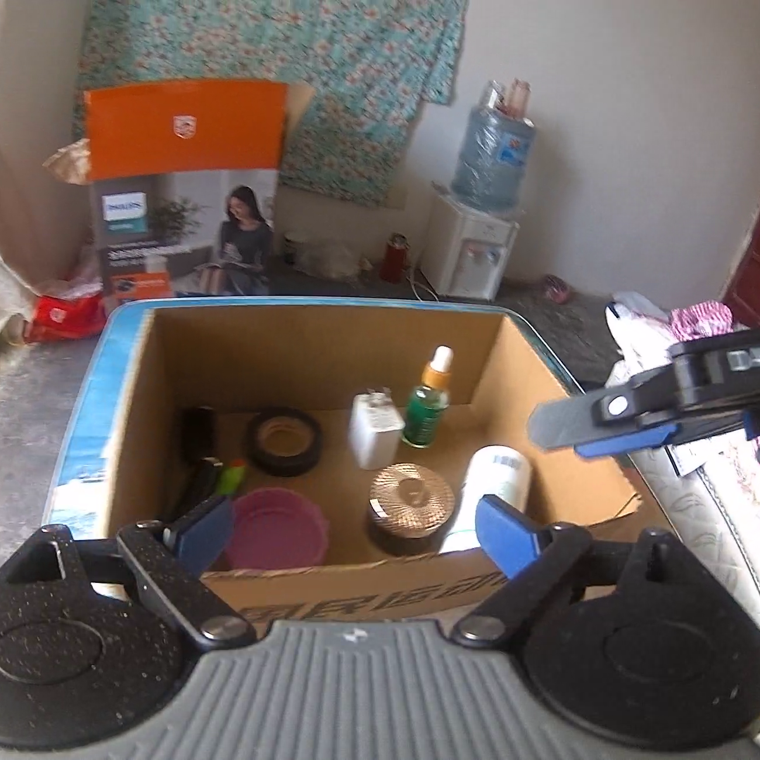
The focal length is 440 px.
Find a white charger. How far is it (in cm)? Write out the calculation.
Location: (374, 430)
Edges: (372, 470), (380, 391)
Apparent size = √((380 - 372)² + (470 - 391)²) = 79 px
Physical size ≈ 6.8 cm
Distance from the camera = focal length × physical size / apparent size = 440 × 6.8 / 79 = 37.9 cm
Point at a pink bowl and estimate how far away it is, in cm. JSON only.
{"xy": [279, 527], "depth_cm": 30.7}
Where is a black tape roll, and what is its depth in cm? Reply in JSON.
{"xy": [285, 439], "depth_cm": 37.7}
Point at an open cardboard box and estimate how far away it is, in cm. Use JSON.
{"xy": [536, 375], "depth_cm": 34.6}
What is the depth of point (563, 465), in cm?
31.3
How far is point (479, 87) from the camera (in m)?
1.348
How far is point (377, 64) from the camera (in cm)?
125.7
